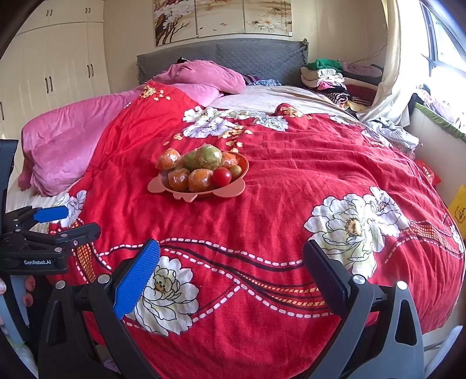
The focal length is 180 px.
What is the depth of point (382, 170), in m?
0.265
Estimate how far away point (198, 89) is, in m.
0.730
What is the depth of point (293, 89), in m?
1.384
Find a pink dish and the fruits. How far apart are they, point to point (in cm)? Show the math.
Pink dish: at (186, 197), depth ≈ 24.0 cm
Fruits: at (201, 170), depth ≈ 25.6 cm
Difference across the image ≈ 4.1 cm
Depth difference = 25.6 - 24.0 = 1.6 cm
Straight-line distance = √(difference across the image² + depth difference²) = √(4.1² + 1.6²) = 4.4 cm
